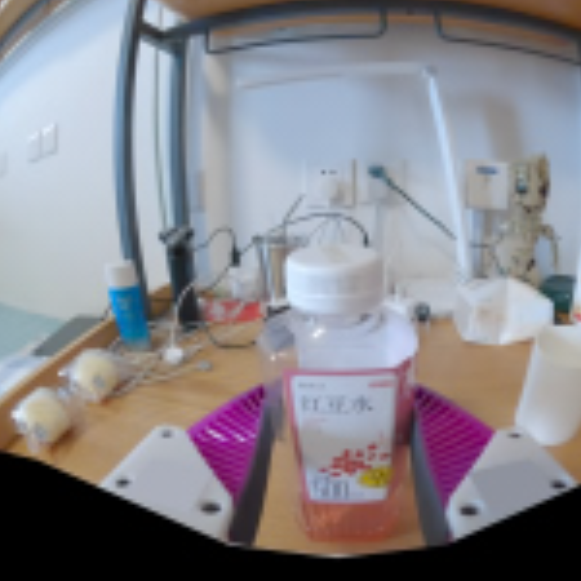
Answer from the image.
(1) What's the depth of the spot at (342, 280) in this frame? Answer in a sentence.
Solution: The spot at (342, 280) is at a depth of 0.109 metres.
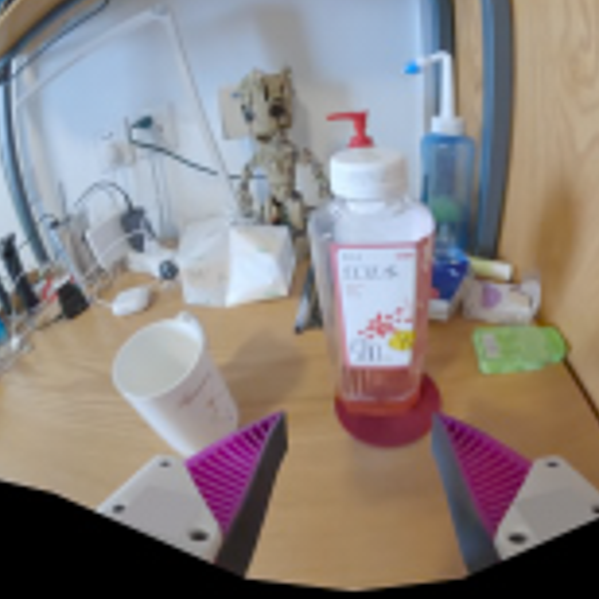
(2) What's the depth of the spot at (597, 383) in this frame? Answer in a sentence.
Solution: The spot at (597, 383) is at a depth of 0.196 metres.
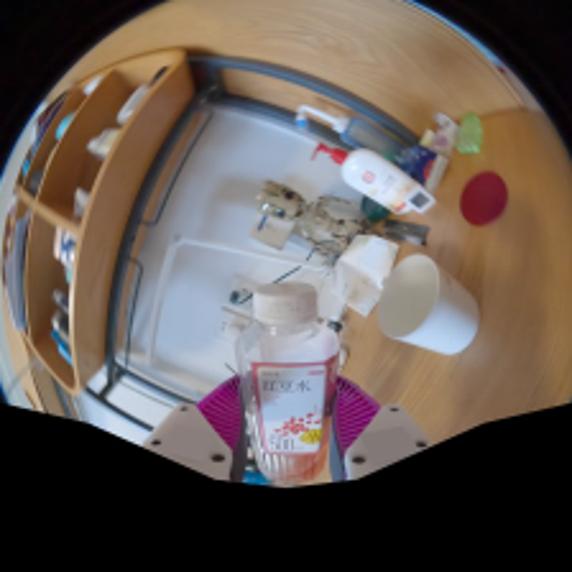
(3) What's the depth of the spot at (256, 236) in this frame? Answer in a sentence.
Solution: The spot at (256, 236) is at a depth of 0.479 metres.
